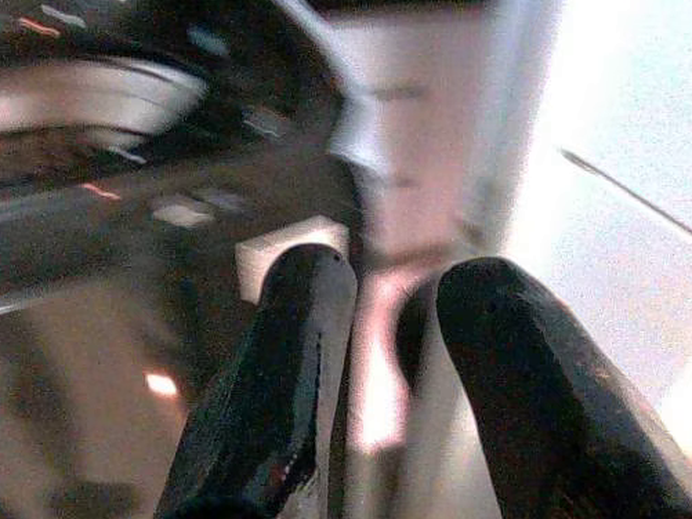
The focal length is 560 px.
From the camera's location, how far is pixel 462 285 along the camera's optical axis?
91mm

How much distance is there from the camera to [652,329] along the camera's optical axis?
0.843 ft

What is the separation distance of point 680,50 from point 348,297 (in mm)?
196

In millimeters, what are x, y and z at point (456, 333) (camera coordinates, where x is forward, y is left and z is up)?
(88, -17, -12)

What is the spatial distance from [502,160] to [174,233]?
190 millimetres

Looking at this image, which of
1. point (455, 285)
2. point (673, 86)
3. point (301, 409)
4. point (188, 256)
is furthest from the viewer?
point (188, 256)

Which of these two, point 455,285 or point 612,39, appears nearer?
point 455,285

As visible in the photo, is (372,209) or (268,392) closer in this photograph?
(268,392)

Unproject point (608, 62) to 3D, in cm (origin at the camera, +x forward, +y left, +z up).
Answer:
(24.8, -11.8, 8.9)

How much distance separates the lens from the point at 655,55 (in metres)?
0.227

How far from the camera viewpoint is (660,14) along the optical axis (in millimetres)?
221

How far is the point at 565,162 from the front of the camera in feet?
0.934

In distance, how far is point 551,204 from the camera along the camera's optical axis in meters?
0.300

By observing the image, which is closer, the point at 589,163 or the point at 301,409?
the point at 301,409

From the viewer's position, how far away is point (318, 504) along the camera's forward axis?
6.5 cm

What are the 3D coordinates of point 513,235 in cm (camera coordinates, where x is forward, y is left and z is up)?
(33.3, -10.0, 1.5)

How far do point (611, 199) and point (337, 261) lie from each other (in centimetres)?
20.5

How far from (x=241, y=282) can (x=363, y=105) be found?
14.4 centimetres

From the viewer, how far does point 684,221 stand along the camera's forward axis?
23.0cm

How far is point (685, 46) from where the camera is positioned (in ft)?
0.702

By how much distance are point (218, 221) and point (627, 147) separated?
20.9cm

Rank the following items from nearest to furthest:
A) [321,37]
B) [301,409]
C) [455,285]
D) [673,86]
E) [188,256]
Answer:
[301,409], [455,285], [673,86], [188,256], [321,37]

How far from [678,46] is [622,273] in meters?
0.104
